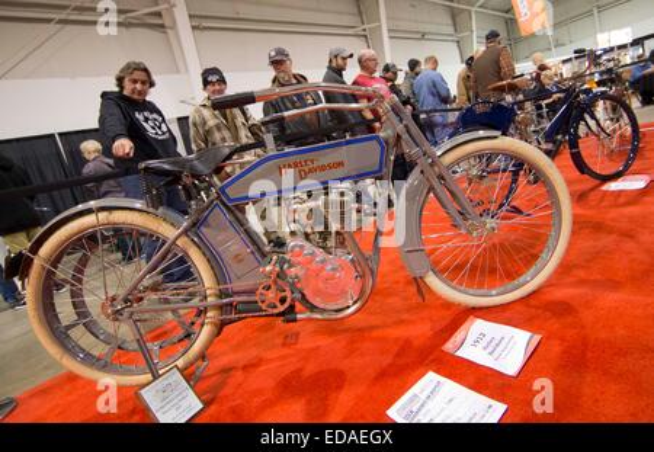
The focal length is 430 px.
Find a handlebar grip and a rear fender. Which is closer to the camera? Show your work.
Handlebar grip: pixel (233, 101), depth ~ 132.2 cm
Rear fender: pixel (99, 208), depth ~ 149.1 cm
Comparison: 132.2 < 149.1
Closer to the camera: handlebar grip
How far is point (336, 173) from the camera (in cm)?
146.5
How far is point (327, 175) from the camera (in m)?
1.464
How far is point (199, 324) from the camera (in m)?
1.627
